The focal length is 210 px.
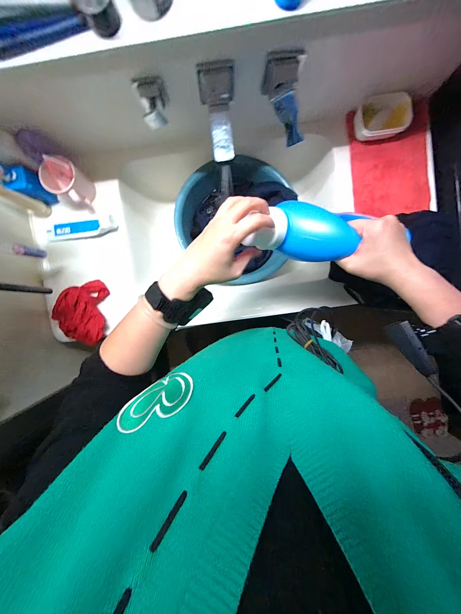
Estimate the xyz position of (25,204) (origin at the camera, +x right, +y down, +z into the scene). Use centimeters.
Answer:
(-47.9, -24.0, 49.7)

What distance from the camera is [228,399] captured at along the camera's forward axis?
0.684 ft

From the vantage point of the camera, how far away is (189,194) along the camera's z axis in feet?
1.802

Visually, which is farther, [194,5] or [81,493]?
[194,5]

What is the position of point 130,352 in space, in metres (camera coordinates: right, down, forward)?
(-0.131, 0.060, 0.278)

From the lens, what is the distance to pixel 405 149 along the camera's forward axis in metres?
0.507

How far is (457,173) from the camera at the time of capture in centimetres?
50.4

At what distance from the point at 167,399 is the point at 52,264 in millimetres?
552

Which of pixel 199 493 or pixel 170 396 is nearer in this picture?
pixel 199 493

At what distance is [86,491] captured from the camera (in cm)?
14.7

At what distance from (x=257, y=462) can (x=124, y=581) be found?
9.9 cm

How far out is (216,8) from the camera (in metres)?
0.271

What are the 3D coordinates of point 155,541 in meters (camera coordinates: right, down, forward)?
(-0.046, 0.144, 0.130)

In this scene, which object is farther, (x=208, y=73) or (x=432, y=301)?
(x=208, y=73)

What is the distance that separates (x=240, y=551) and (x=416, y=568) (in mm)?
100

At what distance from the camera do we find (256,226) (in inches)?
10.21

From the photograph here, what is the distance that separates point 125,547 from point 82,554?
2.3 centimetres

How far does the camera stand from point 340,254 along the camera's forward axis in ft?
0.993

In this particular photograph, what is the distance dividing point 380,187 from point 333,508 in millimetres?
639

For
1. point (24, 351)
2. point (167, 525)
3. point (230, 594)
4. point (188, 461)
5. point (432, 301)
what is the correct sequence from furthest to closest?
1. point (24, 351)
2. point (432, 301)
3. point (188, 461)
4. point (167, 525)
5. point (230, 594)

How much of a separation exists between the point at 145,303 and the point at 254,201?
0.623 ft

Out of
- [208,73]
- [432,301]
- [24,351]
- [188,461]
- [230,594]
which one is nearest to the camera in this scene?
[230,594]

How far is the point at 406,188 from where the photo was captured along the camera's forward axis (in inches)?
20.22
